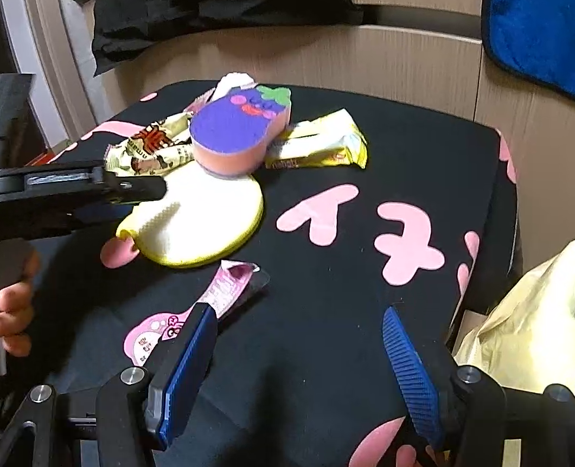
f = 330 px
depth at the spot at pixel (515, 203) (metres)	0.337
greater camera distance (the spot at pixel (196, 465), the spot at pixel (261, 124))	spot at pixel (261, 124)
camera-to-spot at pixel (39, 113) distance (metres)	1.589
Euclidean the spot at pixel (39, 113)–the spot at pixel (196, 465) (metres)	2.288
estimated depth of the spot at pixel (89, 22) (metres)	0.651
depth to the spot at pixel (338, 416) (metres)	0.146
